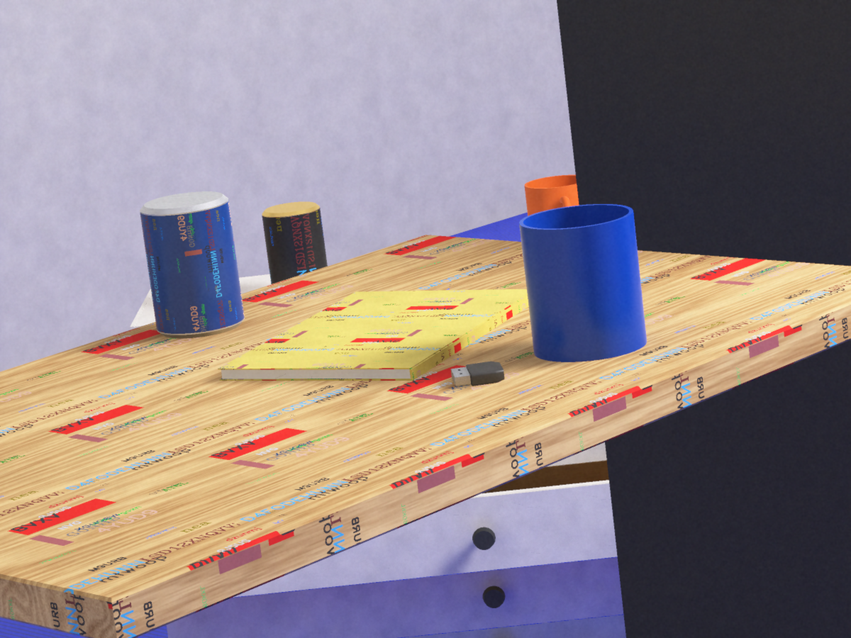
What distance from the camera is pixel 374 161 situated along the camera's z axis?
643.6 cm

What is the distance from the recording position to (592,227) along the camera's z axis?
2.183 m

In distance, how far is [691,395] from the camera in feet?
7.077

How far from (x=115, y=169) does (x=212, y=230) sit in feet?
11.714

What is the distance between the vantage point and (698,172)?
2798mm

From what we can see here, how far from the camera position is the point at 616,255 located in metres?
2.195

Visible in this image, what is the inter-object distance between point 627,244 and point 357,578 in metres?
1.411

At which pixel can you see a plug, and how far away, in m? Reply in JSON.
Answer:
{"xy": [478, 373], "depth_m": 2.170}

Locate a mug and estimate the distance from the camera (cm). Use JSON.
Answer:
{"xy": [583, 283], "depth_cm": 219.1}

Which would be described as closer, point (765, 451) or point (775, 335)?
point (775, 335)

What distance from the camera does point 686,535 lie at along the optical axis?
9.592 ft

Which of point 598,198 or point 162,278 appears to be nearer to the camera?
point 162,278

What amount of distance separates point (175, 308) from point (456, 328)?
25.8cm

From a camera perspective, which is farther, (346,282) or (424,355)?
(346,282)

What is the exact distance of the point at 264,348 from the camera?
2329 mm

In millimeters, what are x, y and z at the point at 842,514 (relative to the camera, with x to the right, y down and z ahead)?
(393, 184, 2778)

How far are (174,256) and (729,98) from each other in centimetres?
60.9

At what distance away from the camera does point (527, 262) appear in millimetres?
2216

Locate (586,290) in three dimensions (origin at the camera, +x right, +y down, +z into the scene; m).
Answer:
(0.120, -0.021, 2.192)
